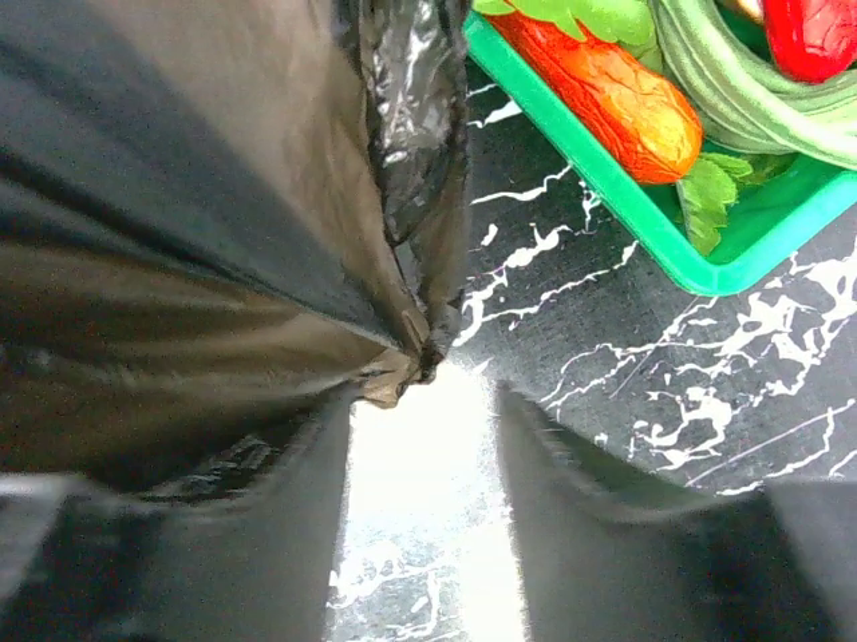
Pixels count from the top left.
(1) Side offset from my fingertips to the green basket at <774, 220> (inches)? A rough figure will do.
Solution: Best guess: 5 in to the right.
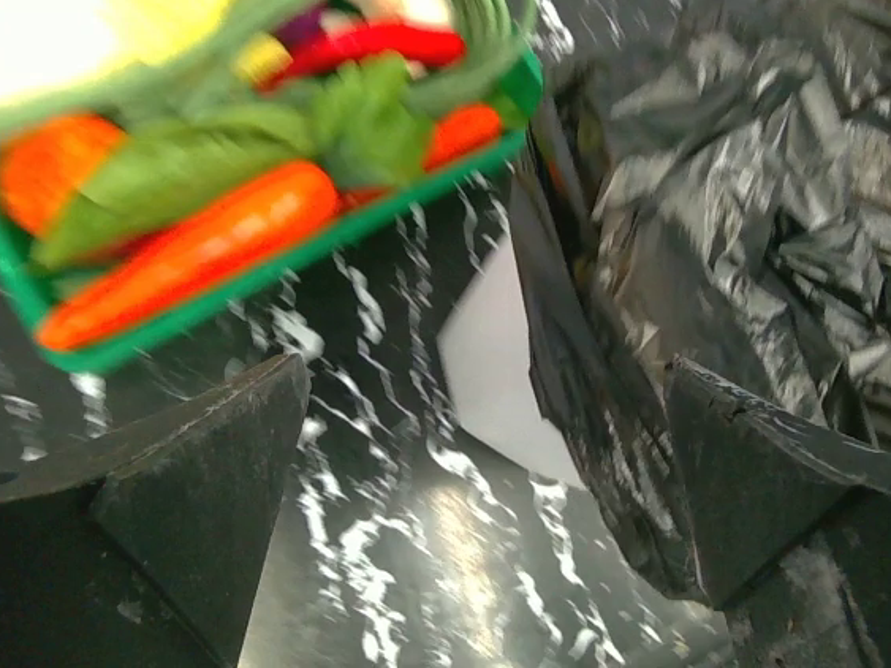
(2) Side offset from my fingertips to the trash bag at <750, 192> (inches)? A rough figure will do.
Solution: Best guess: 4 in to the right.
